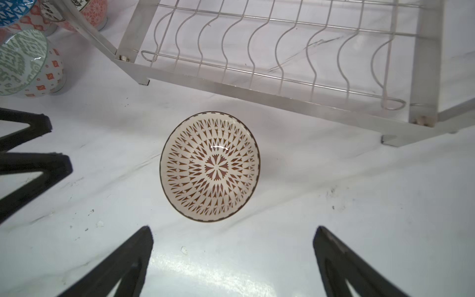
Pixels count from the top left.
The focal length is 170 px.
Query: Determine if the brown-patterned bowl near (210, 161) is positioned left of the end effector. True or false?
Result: True
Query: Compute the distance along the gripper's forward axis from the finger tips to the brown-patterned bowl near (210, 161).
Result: Close to 0.130 meters.
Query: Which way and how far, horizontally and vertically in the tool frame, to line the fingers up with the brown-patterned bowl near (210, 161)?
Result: Go 0.026 meters left and 0.039 meters down.
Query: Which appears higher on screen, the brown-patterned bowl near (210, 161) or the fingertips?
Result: In the image, the brown-patterned bowl near (210, 161) appears higher than the fingertips.
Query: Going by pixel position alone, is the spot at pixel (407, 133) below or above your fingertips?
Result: In the image, the spot at pixel (407, 133) is above the fingertips.
